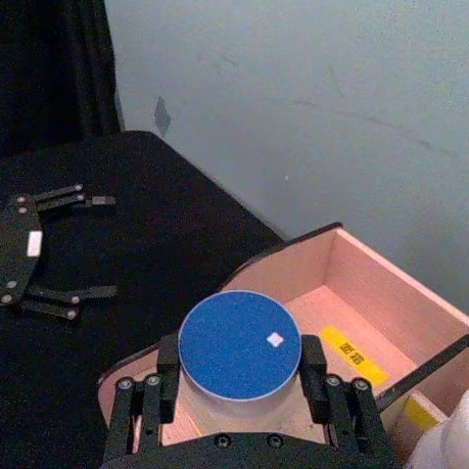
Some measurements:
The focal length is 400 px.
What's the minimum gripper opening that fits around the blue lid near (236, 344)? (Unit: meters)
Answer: I'd put it at 0.047 m.
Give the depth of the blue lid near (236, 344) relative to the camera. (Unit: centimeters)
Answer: The depth is 15.4 cm.
